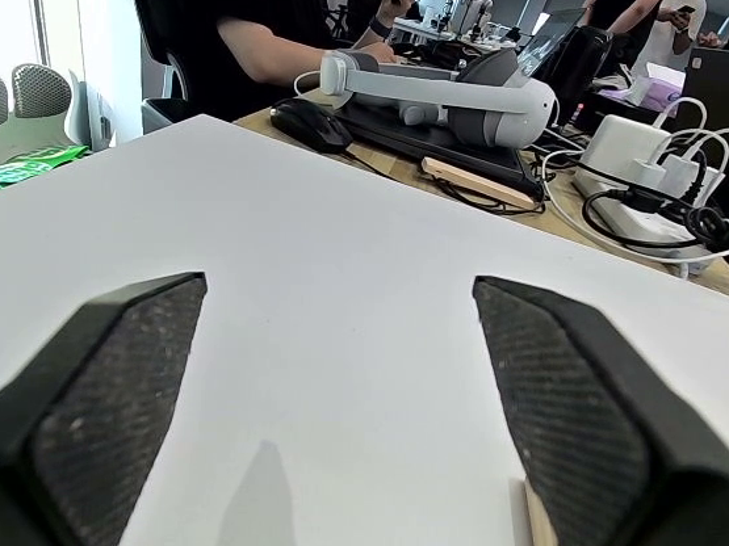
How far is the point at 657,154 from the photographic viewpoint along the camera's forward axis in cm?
48.7

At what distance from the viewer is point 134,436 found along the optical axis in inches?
2.60

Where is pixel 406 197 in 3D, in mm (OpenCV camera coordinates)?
(40, -74, 390)

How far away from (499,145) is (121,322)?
0.519m

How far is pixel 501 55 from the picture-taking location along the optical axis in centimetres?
49.2

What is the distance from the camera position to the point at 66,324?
2.43 inches

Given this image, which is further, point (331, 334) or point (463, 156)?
point (463, 156)

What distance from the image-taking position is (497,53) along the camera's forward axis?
498 millimetres

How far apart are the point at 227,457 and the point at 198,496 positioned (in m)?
0.016

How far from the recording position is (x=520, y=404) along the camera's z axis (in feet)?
0.260

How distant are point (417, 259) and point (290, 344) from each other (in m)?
0.137

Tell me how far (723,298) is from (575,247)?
0.141 metres

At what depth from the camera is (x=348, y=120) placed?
1.656ft

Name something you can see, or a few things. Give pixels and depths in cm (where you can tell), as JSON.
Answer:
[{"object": "mouse", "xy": [310, 122], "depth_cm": 45.0}, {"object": "loose wooden strip", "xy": [480, 185], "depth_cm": 45.2}, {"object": "headset", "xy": [443, 79]}]

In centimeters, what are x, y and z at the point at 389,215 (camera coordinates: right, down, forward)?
(2.1, -5.0, 34.8)

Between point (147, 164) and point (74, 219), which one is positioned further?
point (147, 164)

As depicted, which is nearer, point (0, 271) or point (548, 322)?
point (548, 322)

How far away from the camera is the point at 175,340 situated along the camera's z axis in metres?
0.082
